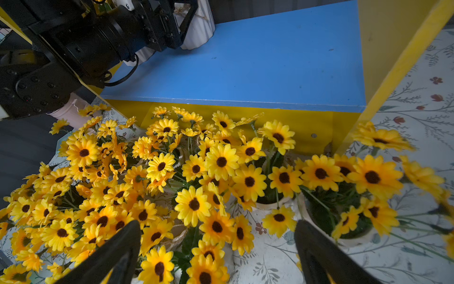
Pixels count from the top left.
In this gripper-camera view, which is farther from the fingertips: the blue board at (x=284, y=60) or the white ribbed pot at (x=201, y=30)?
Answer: white ribbed pot
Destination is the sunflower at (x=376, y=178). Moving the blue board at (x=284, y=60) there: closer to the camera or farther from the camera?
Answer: closer
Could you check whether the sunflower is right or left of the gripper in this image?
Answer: right
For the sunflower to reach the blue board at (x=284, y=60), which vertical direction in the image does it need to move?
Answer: up
